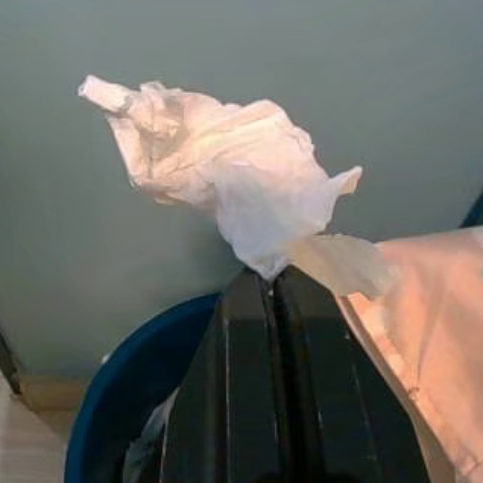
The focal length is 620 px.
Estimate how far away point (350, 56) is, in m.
0.381
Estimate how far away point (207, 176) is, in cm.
11.7
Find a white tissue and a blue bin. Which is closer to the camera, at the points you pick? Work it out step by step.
White tissue: pixel (239, 163), depth ~ 11.9 cm
Blue bin: pixel (104, 426), depth ~ 54.0 cm
Depths: 11.9 < 54.0
Closer to the camera: white tissue
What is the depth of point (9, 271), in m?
0.585
